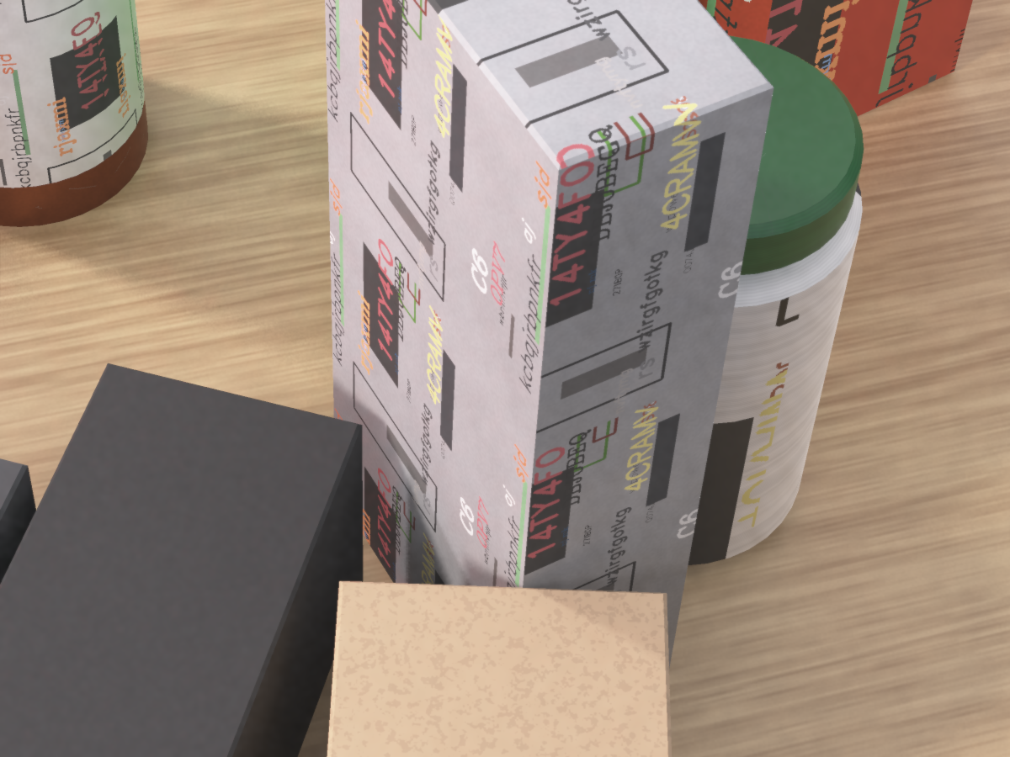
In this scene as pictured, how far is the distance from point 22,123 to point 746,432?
0.202m

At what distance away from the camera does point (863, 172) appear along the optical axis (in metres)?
0.655

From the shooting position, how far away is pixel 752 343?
1.648ft

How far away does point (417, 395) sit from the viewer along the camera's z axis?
496 millimetres

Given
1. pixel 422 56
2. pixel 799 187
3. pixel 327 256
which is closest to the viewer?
pixel 422 56

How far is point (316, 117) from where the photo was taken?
0.659m

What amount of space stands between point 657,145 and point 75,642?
165 millimetres

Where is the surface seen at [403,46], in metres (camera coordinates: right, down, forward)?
(-0.018, -0.059, 0.429)

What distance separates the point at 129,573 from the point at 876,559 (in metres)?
0.185

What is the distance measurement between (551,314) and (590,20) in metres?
0.050

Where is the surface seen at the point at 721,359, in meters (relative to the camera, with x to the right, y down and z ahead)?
(0.041, -0.004, 0.456)

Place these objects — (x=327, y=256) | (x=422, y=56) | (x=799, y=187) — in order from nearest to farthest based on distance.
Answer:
(x=422, y=56), (x=799, y=187), (x=327, y=256)

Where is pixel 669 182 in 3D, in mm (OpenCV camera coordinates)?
(28, -33, 406)

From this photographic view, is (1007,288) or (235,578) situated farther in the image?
(1007,288)

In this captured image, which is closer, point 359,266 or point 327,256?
point 359,266

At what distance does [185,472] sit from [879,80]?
0.249m

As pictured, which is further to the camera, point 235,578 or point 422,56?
point 235,578

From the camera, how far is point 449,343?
0.466 m

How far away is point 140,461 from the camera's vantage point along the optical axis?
0.508m

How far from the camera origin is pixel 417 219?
0.456 m

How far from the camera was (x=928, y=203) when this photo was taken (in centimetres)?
64.8

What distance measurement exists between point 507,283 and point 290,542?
0.097m

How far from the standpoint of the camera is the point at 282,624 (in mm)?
485
